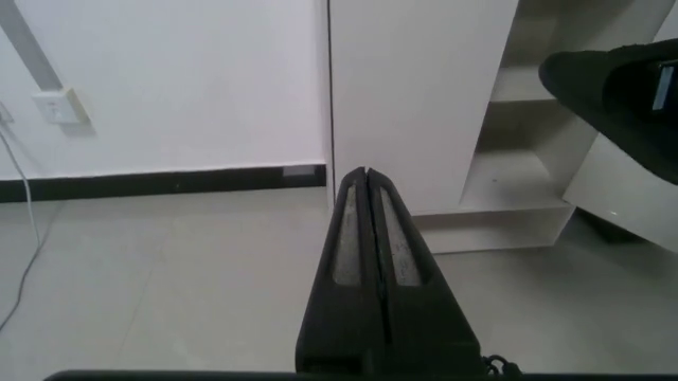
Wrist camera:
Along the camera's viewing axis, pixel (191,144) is 24.7in out.
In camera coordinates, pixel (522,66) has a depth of 20.8in.
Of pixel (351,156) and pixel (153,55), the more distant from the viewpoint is pixel (153,55).
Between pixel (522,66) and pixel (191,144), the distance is 22.5in.
